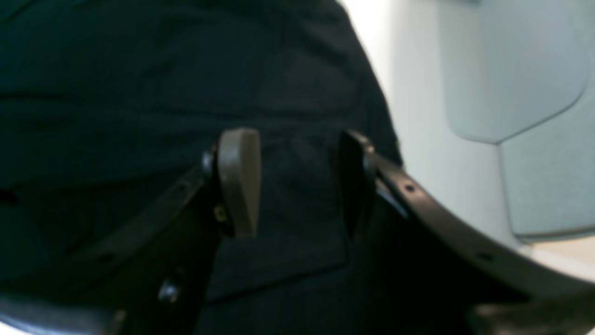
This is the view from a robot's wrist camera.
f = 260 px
> Find the distance between the point at column 245, row 293 and the camera.
19.6 cm.
> What's the distance from my viewpoint to the point at column 37, row 242?
18.8 cm.
> what is the distance from camera to the point at column 280, row 76 minus the distance to the point at column 386, row 178
17.9 cm.
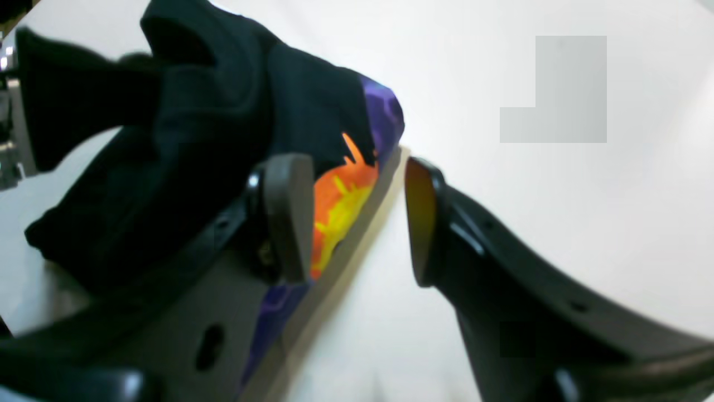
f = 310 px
> Find the distance between the point at column 330, row 358 and the camera.
19.0 cm.
> What's the distance from my viewpoint to the point at column 350, row 30?
31.7 cm.
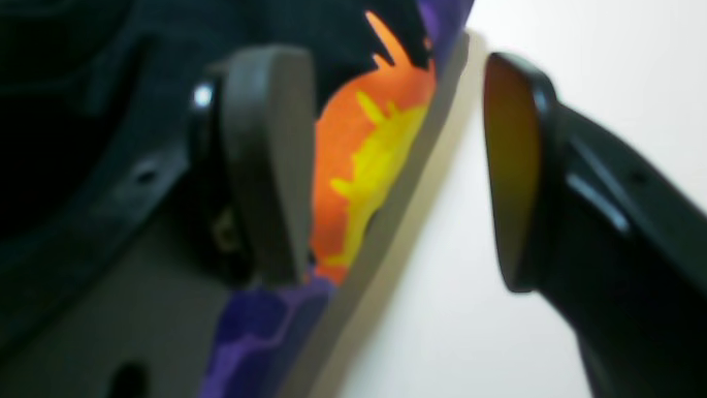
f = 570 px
> Find the distance between the point at column 434, row 74 and the camera.
20.3 cm.
> What's the distance from my viewpoint to the point at column 363, row 286?
21.4 cm.
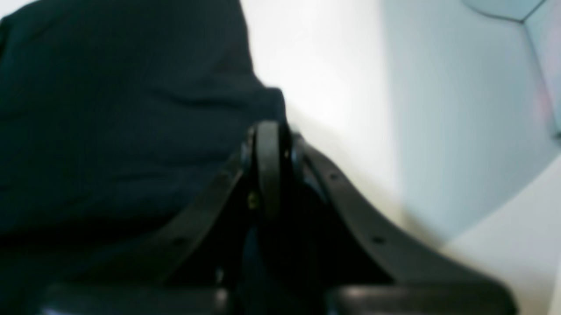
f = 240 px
> Find the distance between the point at column 5, row 228 and the camera.
12.1 cm.
> What's the distance from my viewpoint to the point at column 129, row 198?
12.6 cm.
